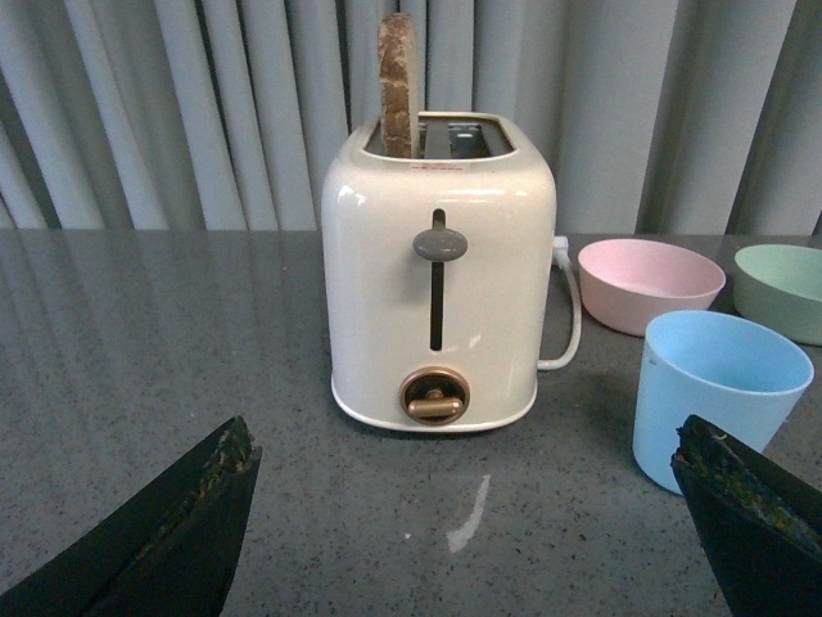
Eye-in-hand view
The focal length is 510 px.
> Toward the cream toaster: must the cup shift left or right in the frame? Return JSON.
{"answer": "left"}
> Which side of the image would the pink bowl at column 677, row 286 move toward on its way to the cream toaster, the left or the right? Return JSON.
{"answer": "left"}
> Does the cream toaster have to move farther from or closer to the camera to get to the pink bowl at column 677, row 286? Return JSON.
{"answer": "farther"}
> In camera depth, does carrying the pink bowl at column 677, row 286 to the cup take it farther from the lens or closer to the lens? Return JSON.
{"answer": "closer"}
> Looking at the frame, which way is the cream toaster from the cup, up or down? Return JSON.
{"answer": "up"}
